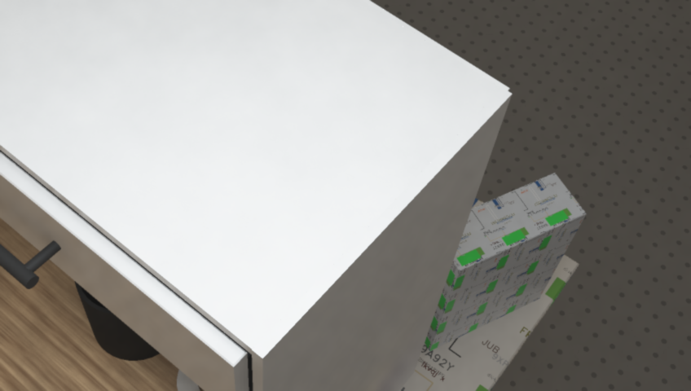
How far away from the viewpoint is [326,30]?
677 mm

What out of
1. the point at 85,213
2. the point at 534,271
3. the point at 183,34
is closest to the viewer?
the point at 85,213

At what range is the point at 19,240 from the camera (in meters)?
0.791

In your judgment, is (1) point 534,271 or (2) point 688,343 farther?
(2) point 688,343

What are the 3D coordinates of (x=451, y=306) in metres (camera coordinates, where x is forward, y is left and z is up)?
(1.015, -0.118, -0.124)

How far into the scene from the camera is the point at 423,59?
66.8 cm

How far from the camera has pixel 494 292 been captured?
1.049 meters

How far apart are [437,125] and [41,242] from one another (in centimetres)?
29.3

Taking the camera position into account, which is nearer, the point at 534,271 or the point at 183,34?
the point at 183,34

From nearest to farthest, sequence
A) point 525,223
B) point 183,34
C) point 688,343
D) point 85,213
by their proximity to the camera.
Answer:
point 85,213 → point 183,34 → point 525,223 → point 688,343

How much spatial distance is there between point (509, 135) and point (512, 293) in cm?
103.3

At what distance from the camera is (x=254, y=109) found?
2.072 feet

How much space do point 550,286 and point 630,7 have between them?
1385mm

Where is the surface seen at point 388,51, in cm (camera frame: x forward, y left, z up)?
(67.0, -3.1, 10.6)

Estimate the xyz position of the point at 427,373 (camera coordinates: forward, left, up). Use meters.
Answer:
(1.094, -0.098, -0.214)

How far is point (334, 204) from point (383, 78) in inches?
4.53

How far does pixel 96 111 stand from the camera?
0.621 m

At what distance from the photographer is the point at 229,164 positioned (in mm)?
605

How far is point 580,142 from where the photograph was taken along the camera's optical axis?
81.82 inches

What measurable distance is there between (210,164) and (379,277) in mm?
147

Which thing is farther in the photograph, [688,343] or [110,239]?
[688,343]

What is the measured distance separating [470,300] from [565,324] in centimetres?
85.8

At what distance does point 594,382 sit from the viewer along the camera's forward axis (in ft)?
5.768
